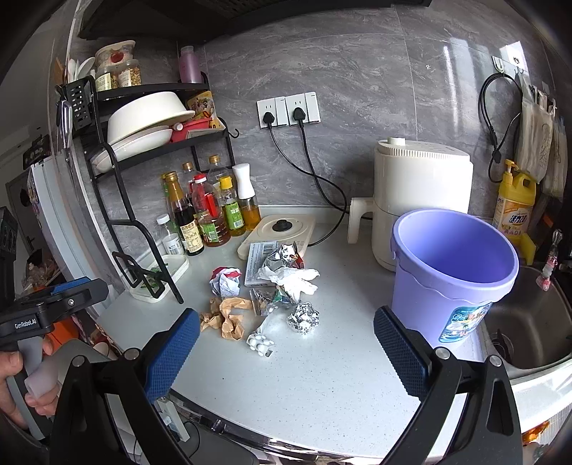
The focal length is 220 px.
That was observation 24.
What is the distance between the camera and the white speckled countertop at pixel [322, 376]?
approx. 273 mm
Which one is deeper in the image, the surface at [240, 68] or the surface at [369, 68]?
the surface at [240, 68]
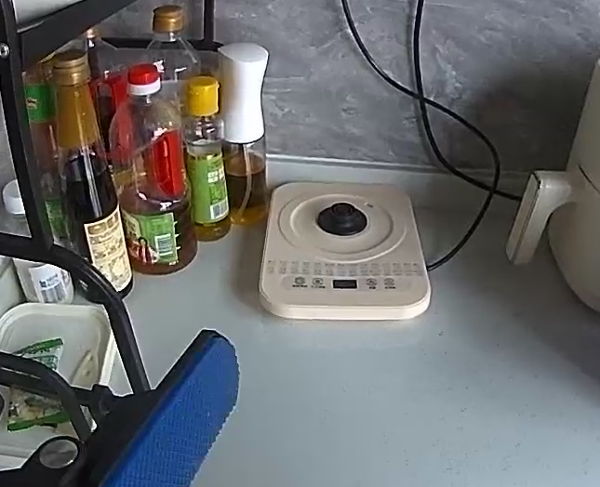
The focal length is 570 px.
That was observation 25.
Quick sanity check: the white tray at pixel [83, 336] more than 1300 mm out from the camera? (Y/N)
N
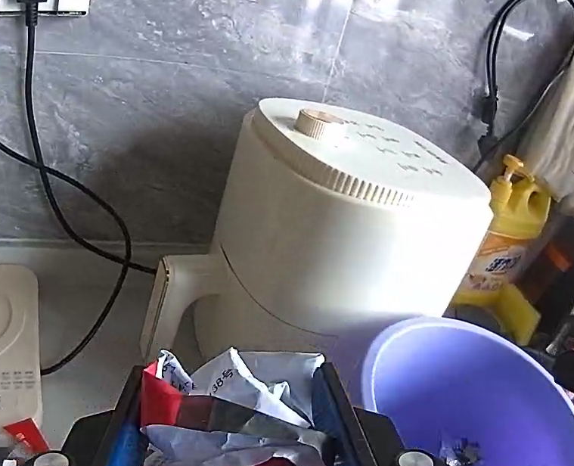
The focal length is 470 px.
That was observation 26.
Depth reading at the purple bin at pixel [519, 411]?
approx. 335 mm
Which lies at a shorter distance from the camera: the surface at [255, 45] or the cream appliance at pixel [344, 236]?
the cream appliance at pixel [344, 236]
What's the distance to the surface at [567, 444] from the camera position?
approx. 280 mm
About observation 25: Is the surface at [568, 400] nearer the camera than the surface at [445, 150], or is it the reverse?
the surface at [568, 400]
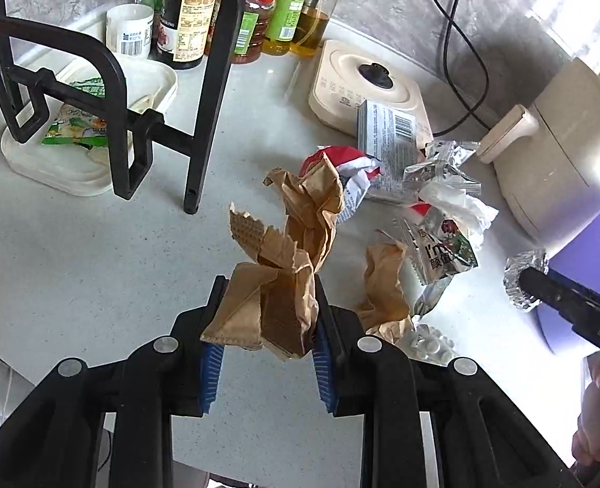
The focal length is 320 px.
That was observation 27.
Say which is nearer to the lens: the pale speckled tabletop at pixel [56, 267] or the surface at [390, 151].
the pale speckled tabletop at pixel [56, 267]
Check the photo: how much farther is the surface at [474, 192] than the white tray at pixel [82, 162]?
approx. 68 mm
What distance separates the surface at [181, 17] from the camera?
approx. 260 mm
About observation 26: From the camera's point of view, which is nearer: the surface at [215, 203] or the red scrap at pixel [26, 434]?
the red scrap at pixel [26, 434]
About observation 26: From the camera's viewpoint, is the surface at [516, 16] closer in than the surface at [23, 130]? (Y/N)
N
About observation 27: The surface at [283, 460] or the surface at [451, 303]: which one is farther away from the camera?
the surface at [451, 303]
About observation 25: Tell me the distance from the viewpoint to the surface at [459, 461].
approx. 432 mm
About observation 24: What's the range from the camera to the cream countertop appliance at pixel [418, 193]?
approx. 317 mm
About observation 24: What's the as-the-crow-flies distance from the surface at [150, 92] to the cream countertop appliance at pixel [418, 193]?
approx. 619 mm
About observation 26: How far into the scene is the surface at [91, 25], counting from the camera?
approx. 374 mm
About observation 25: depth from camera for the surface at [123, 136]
approx. 538 mm
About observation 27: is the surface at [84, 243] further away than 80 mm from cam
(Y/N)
Y
